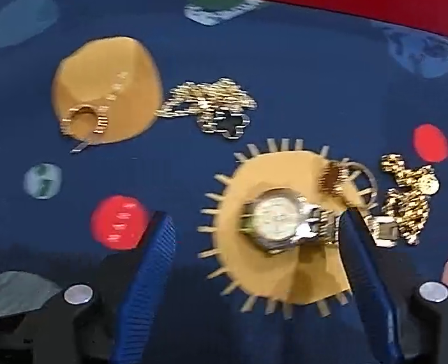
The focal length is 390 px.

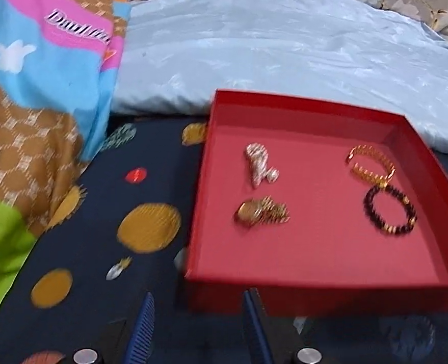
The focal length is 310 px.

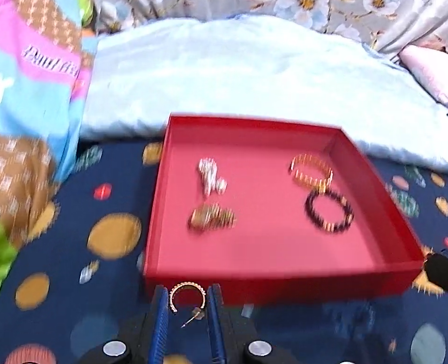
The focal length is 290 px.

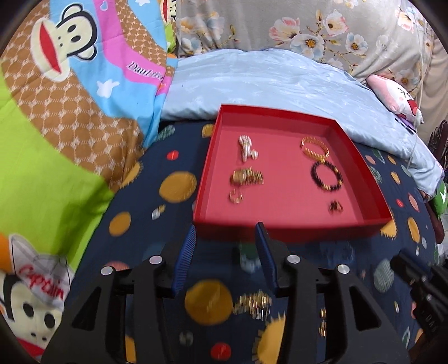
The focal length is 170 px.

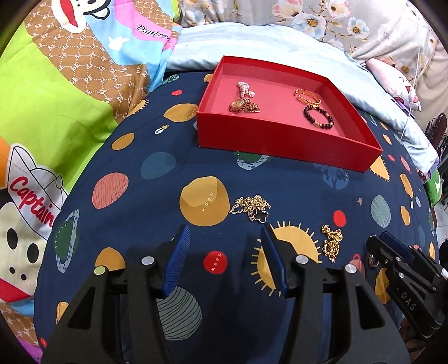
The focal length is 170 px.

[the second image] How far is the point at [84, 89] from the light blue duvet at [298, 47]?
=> 38.1 centimeters
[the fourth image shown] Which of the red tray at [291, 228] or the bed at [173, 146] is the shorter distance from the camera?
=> The red tray
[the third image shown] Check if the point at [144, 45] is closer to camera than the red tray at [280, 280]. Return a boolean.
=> False
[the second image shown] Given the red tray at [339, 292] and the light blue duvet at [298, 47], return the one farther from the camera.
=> The light blue duvet
